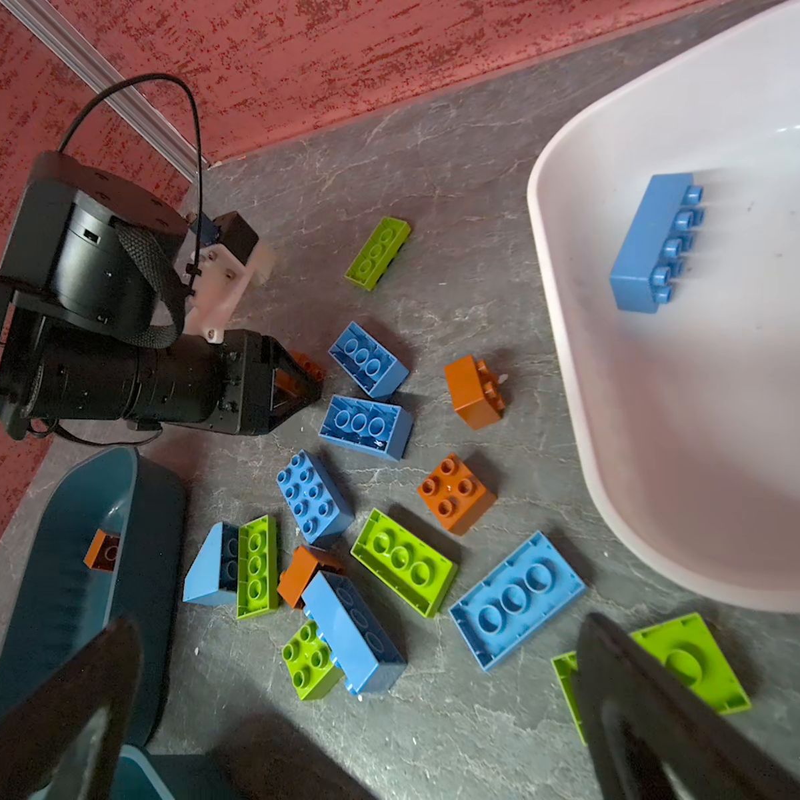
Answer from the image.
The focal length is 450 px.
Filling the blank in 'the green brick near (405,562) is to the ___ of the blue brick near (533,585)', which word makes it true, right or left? left
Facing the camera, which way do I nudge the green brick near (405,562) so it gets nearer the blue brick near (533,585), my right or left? left
